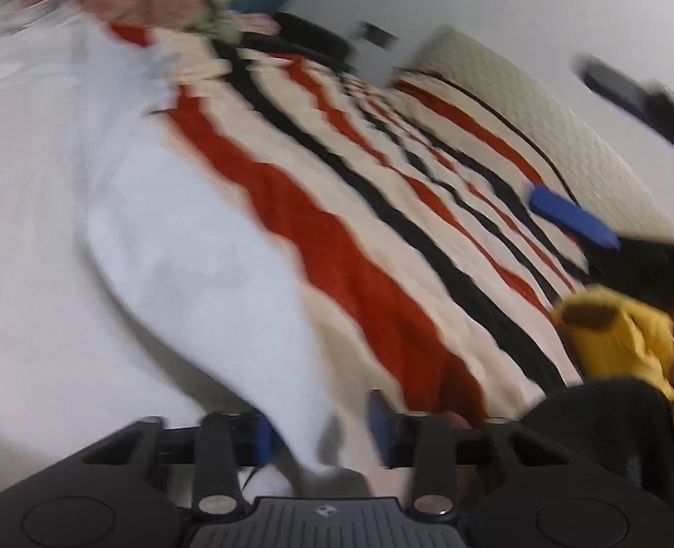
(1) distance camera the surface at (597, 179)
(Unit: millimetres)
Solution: 1180 mm
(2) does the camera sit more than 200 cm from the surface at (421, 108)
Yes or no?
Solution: no
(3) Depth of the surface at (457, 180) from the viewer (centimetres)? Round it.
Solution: 90 cm
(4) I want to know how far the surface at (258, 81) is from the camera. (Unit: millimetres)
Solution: 608 mm
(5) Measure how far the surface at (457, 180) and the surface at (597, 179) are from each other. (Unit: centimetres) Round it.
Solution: 81 cm
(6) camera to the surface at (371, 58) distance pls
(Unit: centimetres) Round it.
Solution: 159 cm
